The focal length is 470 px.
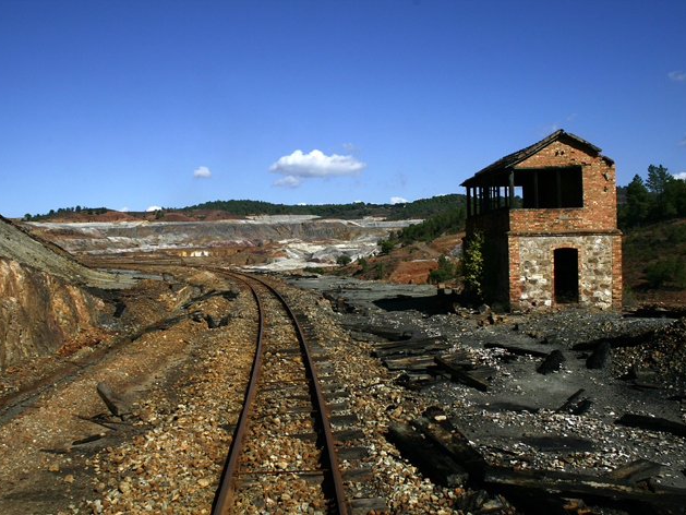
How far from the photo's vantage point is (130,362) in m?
9.75

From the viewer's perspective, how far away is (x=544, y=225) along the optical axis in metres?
15.6

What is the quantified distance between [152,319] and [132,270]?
28.4 meters

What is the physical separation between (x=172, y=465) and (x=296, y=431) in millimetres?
1617

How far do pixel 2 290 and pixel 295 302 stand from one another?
37.6 feet

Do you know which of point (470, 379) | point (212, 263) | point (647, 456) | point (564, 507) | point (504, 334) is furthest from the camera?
point (212, 263)

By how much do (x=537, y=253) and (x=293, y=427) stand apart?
11929 millimetres

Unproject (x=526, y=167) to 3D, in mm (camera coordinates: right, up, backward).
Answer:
(6231, 3057, -15982)

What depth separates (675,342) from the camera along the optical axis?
8863 mm

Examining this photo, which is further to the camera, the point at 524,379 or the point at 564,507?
the point at 524,379

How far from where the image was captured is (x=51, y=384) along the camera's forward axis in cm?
859

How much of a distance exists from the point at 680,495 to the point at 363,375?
204 inches

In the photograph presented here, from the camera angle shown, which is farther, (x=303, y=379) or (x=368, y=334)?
(x=368, y=334)

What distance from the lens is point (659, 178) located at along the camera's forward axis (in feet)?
218

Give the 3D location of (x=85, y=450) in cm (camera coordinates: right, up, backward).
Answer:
(-320, -239, -575)

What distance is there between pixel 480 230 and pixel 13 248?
16.4m

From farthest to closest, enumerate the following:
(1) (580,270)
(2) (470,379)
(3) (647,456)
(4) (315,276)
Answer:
(4) (315,276), (1) (580,270), (2) (470,379), (3) (647,456)

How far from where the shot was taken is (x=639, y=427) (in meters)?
6.44

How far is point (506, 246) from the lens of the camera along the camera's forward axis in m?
15.7

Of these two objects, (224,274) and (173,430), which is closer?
(173,430)

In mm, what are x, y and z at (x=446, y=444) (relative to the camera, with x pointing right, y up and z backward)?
(1227, -2219, -5553)

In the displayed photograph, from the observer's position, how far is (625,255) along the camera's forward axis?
35.5 metres

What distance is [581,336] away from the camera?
11490 mm
